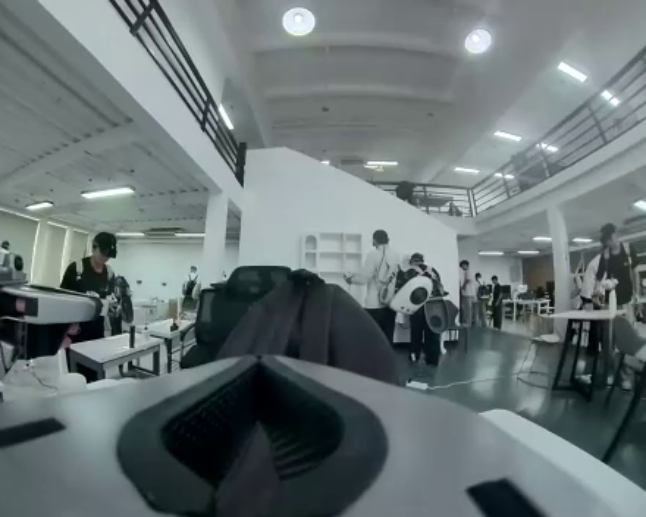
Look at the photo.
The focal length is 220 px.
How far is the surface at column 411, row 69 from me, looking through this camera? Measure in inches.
143.8 in.
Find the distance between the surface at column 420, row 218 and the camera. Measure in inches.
143.0 in.
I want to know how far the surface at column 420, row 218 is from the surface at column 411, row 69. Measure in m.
3.092 m.
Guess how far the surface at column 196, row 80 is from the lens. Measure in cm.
172.5 cm.
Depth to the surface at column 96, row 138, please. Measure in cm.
129.0 cm.
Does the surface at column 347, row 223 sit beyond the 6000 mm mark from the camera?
No.
